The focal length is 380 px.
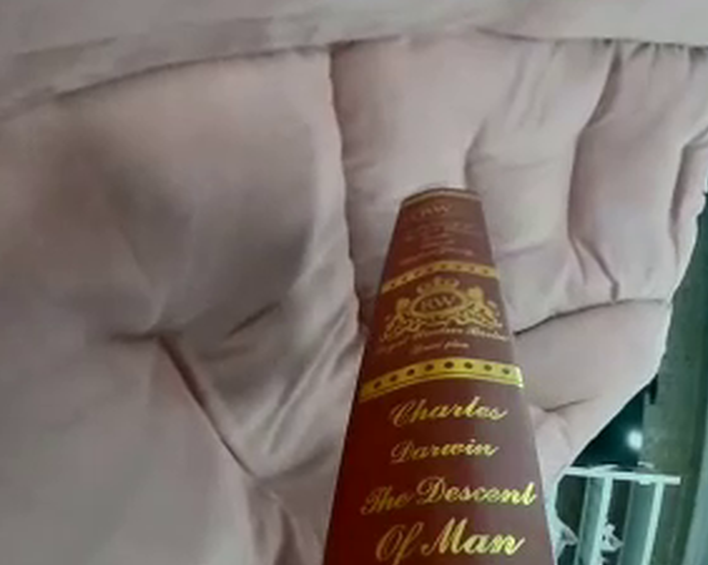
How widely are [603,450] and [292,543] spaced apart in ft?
9.103

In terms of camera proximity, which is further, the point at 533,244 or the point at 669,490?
the point at 669,490

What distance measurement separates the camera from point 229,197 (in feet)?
0.609

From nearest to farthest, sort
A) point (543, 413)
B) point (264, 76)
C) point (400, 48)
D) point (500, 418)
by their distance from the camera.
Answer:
point (500, 418) < point (264, 76) < point (400, 48) < point (543, 413)

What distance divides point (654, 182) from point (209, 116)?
1.454 ft

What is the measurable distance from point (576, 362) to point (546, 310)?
80 mm

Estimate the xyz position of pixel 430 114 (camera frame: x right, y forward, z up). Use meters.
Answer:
(0.055, 0.302, 0.135)

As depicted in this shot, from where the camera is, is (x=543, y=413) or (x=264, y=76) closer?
(x=264, y=76)

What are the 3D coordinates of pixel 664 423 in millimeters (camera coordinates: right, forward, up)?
(2542, 2326, -1035)

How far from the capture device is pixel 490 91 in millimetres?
310

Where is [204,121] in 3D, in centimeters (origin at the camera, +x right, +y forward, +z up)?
(-6.1, 15.9, 6.6)

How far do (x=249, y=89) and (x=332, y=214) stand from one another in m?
0.125

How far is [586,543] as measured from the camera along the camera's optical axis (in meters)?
1.996

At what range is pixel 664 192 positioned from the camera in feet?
1.208

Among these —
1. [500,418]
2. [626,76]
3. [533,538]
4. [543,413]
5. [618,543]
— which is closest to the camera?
[533,538]

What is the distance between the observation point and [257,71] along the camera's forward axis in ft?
0.589

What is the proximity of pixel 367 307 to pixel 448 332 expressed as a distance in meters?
0.269

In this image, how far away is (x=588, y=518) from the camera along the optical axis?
6.796ft

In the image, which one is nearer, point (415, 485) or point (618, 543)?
point (415, 485)

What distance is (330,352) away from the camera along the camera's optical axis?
310 mm

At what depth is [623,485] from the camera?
7.129 feet

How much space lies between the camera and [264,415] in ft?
0.843

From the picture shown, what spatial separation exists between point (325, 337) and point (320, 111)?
0.161 metres
